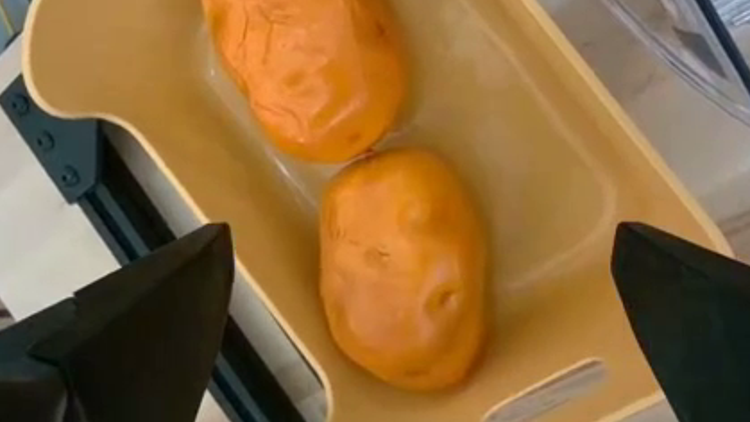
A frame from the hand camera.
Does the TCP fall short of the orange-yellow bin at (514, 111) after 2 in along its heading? yes
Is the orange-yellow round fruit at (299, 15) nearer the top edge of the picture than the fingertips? yes
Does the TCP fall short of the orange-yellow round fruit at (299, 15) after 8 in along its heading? no
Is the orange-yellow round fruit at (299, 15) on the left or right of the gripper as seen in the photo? left
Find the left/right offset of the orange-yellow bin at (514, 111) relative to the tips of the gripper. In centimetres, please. 4.5 cm right
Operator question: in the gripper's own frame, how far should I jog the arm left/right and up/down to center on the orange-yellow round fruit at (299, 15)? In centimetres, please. 3.3 cm left, then 3.4 cm up
